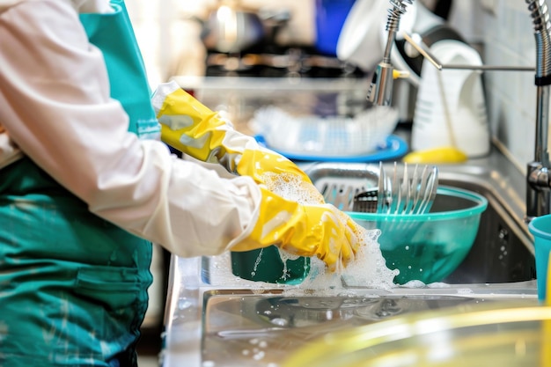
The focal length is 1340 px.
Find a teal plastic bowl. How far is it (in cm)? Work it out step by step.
Location: (429, 235)
Endpoints: (383, 254), (487, 207)
Size in pixels = √((487 - 383)² + (254 - 207)²) = 114 px
True size ≈ 15.7 cm
Depth = focal length · true size / size in pixels = 1340 · 15.7 / 114 = 184.5 cm
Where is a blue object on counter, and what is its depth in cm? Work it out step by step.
Location: (377, 156)
Endpoints: (260, 143), (407, 150)
Size in pixels = √((407 - 260)² + (150 - 143)²) = 147 px
True size ≈ 26.2 cm
Depth = focal length · true size / size in pixels = 1340 · 26.2 / 147 = 238.8 cm
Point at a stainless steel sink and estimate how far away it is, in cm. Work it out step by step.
Location: (495, 228)
Endpoints: (312, 165), (533, 251)
Size in pixels = √((533 - 312)² + (251 - 165)²) = 237 px
True size ≈ 36.8 cm
Depth = focal length · true size / size in pixels = 1340 · 36.8 / 237 = 208.1 cm
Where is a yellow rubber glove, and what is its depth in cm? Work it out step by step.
Location: (219, 140)
Endpoints: (152, 101), (323, 200)
Size in pixels = √((323 - 152)² + (200 - 101)²) = 198 px
True size ≈ 26.8 cm
Depth = focal length · true size / size in pixels = 1340 · 26.8 / 198 = 181.4 cm
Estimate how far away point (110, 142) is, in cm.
150.4
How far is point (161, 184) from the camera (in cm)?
152.8
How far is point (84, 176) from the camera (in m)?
1.507
